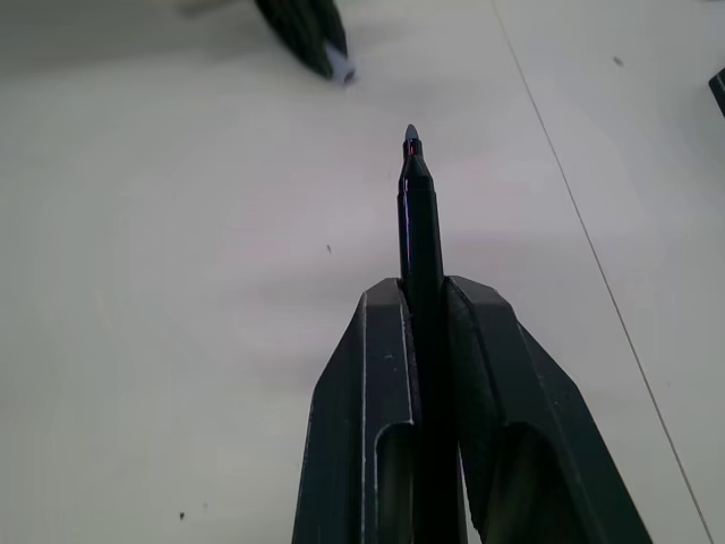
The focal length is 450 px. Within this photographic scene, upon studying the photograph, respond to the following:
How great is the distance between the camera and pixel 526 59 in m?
0.326

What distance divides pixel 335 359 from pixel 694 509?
0.739ft

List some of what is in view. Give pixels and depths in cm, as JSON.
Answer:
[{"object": "marker", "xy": [420, 215], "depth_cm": 9.7}]

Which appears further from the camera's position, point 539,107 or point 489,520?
point 539,107

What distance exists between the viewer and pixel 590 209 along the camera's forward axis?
10.70 inches

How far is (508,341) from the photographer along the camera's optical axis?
6.8 centimetres

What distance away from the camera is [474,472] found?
6.7 centimetres

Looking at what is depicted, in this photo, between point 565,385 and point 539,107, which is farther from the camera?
point 539,107

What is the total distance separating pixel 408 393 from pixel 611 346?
0.211m

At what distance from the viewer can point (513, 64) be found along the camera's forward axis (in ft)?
1.054

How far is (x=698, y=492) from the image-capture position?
0.672ft

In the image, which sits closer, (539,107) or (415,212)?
(415,212)

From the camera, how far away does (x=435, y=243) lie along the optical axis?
0.095 metres

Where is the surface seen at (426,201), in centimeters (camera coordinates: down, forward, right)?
(-1.5, 9.9, 1.5)

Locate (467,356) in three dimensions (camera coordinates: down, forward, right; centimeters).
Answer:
(1.3, 7.1, 1.8)

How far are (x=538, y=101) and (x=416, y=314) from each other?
278mm

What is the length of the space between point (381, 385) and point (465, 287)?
3.1 centimetres

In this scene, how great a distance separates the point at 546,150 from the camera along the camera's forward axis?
0.287 metres
